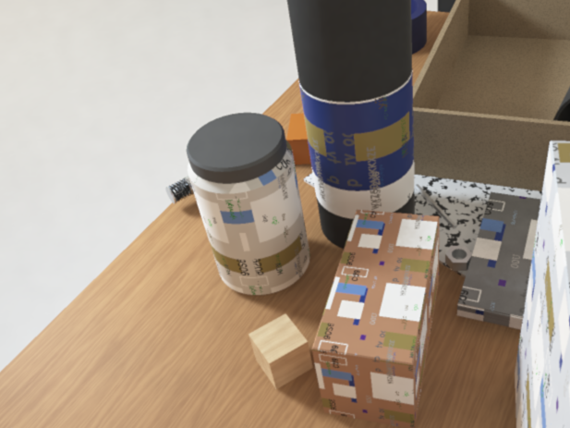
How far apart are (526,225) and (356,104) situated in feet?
0.635

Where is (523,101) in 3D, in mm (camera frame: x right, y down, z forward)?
(262, -124, 694)

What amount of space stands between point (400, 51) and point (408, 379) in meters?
0.225

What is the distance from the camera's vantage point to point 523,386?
0.391m

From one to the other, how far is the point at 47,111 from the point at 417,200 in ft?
7.410

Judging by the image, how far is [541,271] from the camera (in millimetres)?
329

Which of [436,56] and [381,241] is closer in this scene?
[381,241]

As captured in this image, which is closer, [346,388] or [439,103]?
[346,388]

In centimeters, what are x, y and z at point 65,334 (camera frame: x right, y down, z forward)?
(-18.9, 10.3, 54.5)

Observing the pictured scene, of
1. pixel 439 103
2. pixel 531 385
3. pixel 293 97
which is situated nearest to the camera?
pixel 531 385

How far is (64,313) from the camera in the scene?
56.3 cm

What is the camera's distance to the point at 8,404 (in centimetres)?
49.8

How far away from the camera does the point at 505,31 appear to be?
2.631 ft

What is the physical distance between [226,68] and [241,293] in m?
2.157

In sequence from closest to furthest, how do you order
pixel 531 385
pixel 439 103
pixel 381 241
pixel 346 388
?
pixel 531 385, pixel 346 388, pixel 381 241, pixel 439 103

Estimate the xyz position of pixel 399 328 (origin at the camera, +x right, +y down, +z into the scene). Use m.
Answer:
(0.073, 0.073, 0.403)

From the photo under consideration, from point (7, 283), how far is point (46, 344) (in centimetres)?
140.2

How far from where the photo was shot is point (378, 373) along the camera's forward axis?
399 mm

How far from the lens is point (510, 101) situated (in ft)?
2.289

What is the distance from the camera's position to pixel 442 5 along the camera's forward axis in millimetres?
1216

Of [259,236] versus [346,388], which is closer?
[346,388]

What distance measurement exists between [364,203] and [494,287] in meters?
0.122

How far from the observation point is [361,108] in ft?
1.518
